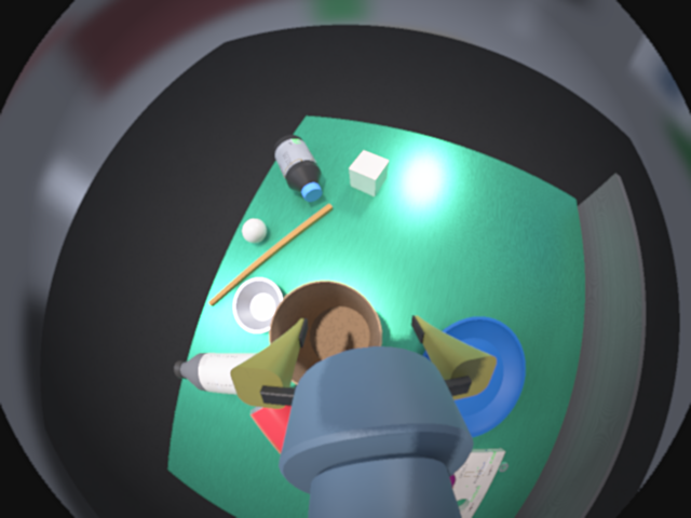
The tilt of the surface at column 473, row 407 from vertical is 89°.
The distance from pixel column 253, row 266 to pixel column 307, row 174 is 7 inches.
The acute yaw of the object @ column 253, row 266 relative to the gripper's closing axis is 38°.
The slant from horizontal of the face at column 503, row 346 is 31°.
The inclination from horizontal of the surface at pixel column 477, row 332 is 29°.
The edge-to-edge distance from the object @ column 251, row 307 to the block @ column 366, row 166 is 8 inches.
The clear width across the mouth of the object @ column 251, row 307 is 3 inches.
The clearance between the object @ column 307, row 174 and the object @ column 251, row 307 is 5 inches.
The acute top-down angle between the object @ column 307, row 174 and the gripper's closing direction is 65°.
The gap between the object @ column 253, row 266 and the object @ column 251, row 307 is 1 inch.
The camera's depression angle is 71°.
